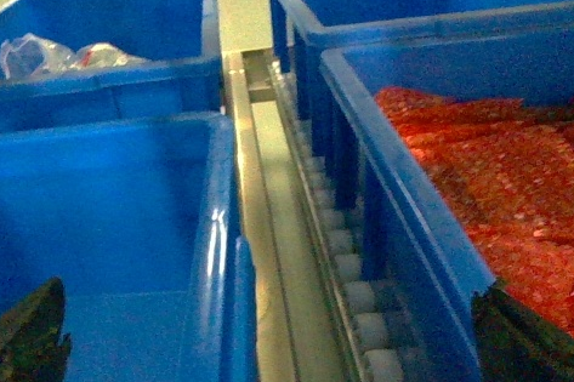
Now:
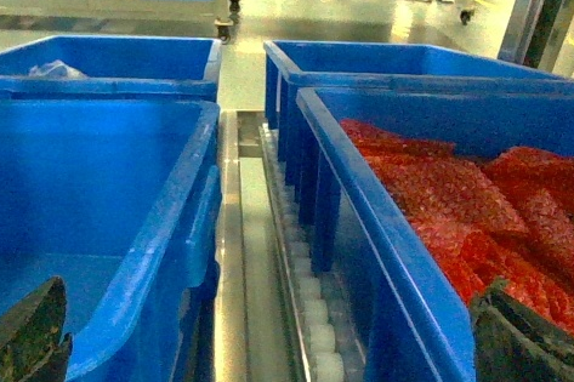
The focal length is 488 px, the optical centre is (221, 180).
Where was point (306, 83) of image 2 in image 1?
[329, 42]
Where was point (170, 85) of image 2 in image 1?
[164, 69]
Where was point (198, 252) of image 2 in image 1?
out of view
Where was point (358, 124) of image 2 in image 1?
[399, 91]
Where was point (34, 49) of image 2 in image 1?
[0, 20]
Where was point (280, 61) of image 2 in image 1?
[290, 4]
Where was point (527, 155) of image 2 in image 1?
out of view
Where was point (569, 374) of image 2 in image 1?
on the gripper
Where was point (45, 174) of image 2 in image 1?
[31, 217]
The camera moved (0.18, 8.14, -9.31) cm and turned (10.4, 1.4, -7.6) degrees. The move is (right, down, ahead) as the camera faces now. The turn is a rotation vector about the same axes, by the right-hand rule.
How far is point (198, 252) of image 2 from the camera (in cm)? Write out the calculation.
Same point in image 1: out of view, so can't triangulate
Estimated depth ≈ 24.4 cm
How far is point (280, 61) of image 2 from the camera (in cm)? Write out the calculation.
Same point in image 1: (290, 4)
Lens distortion: small
Corrected for the turn = (290, 4) rotated by (-10.4, -1.4, 7.6) degrees = (291, 108)
Parallax in y = 108 - 61 = 47 px
Pixels from centre = 108 - 180 = -72 px
Depth = (focal length × move down - pixels from centre × move ahead) / parallax = (488 × 8.14 - (-72) × (-9.31)) / 47 = (3972.32 - 670.32) / 47 = 3302 / 47 = 70.3 cm
